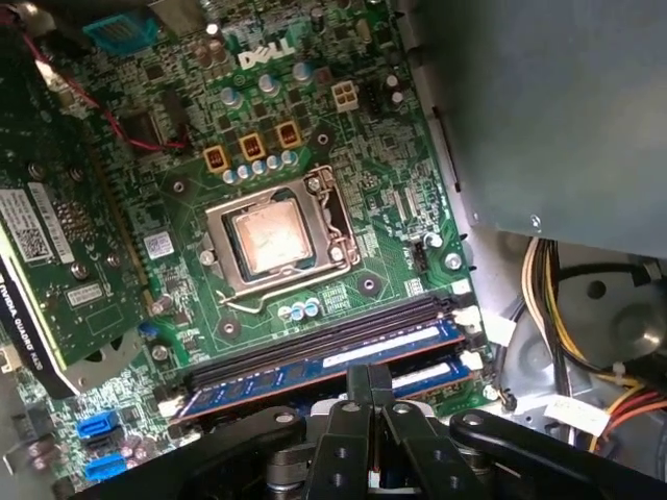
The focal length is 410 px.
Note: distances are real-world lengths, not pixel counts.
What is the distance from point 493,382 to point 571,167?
13.6 centimetres

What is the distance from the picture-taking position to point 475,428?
0.350 feet

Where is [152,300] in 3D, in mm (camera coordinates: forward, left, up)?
(205, 91, -23)

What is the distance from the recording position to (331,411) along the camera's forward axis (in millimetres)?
116

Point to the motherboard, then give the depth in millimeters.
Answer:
(314,136), 199 millimeters

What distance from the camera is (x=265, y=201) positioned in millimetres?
199

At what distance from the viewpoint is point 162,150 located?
199 millimetres

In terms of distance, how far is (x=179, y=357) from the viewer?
214 mm

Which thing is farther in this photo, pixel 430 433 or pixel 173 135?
pixel 173 135

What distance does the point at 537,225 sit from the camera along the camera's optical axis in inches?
5.40

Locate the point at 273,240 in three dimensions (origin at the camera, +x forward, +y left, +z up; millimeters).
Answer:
(201, 29, 7)

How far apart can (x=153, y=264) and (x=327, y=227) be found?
9.0 cm

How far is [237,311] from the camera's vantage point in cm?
21.0

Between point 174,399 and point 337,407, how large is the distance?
0.379ft

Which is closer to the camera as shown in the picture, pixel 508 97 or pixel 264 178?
pixel 508 97

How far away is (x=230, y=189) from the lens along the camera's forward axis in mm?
202

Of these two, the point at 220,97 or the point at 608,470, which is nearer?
the point at 608,470

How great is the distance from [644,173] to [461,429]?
7.3 centimetres
